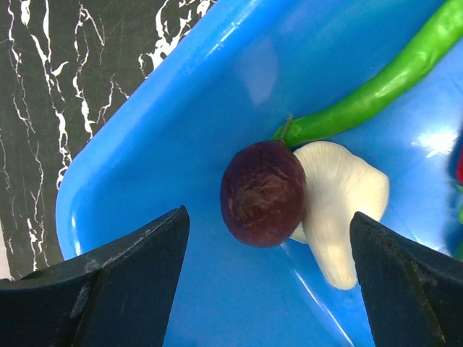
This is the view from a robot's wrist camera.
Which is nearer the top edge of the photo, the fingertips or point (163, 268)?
The fingertips.

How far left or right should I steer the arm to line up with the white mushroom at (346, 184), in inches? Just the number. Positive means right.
1.9

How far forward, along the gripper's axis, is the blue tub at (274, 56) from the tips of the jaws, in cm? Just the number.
4.0

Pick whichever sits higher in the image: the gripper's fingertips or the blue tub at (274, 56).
The blue tub at (274, 56).

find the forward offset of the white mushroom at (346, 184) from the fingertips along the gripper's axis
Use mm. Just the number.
41

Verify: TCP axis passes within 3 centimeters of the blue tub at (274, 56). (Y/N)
N.

